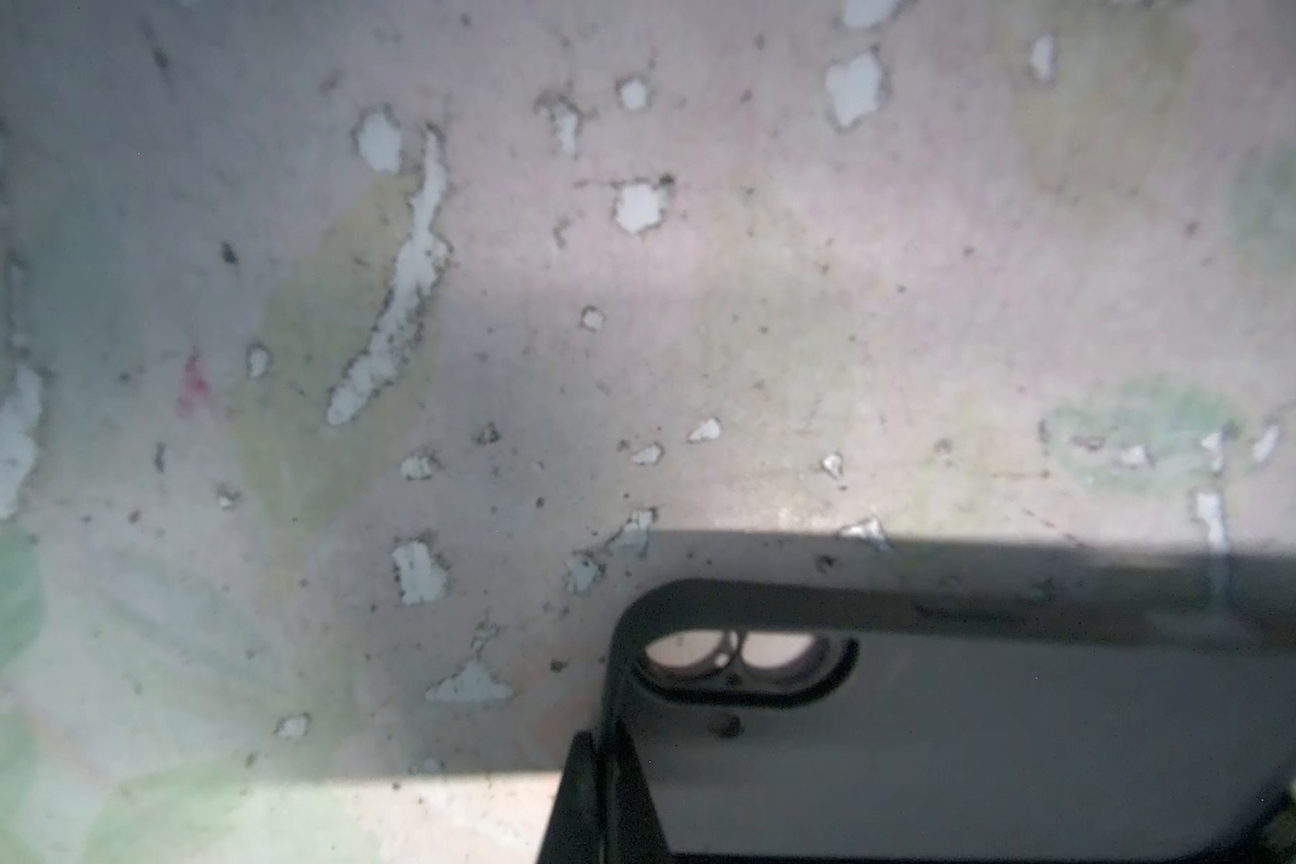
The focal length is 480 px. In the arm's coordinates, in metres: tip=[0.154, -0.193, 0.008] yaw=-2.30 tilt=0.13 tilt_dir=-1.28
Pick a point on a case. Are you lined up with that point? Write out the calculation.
Case: at (972, 748)
Spot straight below the gripper: (592, 741)
Error right in the image ~ 0.080 m
Error up in the image ~ -0.005 m
Image right, in the arm's axes = (cos(yaw), sin(yaw)) = (cos(-2.30), sin(-2.30)) = (-0.666, -0.746)
Image up, in the arm's axes = (-sin(yaw), cos(yaw)) = (0.746, -0.666)
Move = error right * image right + error up * image up = 0.080 * (-0.666, -0.746) + (-0.005) * (0.746, -0.666) = (-0.057, -0.056) m
Target = tip + move = (0.154, -0.193) + (-0.057, -0.056) = (0.097, -0.249) m
Length of the move = sqrt((-0.057)**2 + (-0.056)**2) = 0.080 m
Lined up (within 0.02 m)? 0.080 >= 0.02, so no
